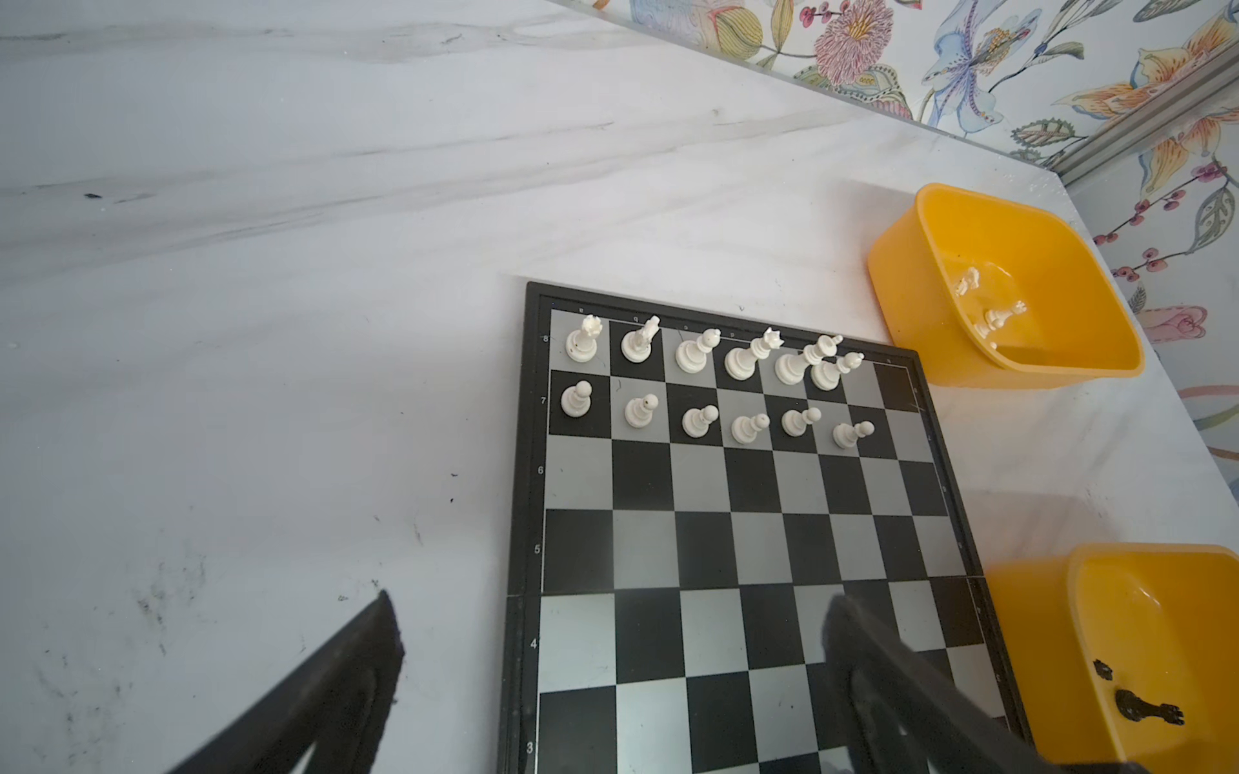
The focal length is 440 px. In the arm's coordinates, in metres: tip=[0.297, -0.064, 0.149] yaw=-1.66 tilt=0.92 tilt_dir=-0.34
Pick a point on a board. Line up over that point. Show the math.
Board: at (690, 549)
Where the gripper would land: (526, 603)
Error right in the image ≈ 0.086 m
Error up in the image ≈ 0.023 m
Image right, in the arm's axes = (cos(yaw), sin(yaw)) = (cos(-1.66), sin(-1.66)) = (-0.089, -0.996)
Image up, in the arm's axes = (-sin(yaw), cos(yaw)) = (0.996, -0.089)
Move = error right * image right + error up * image up = 0.086 * (-0.089, -0.996) + 0.023 * (0.996, -0.089) = (0.015, -0.088) m
Target = tip + move = (0.297, -0.064) + (0.015, -0.088) = (0.312, -0.152) m
Length of the move = sqrt(0.015^2 + (-0.088)^2) = 0.089 m
Lined up already (within 0.02 m)? 0.089 >= 0.02, so no
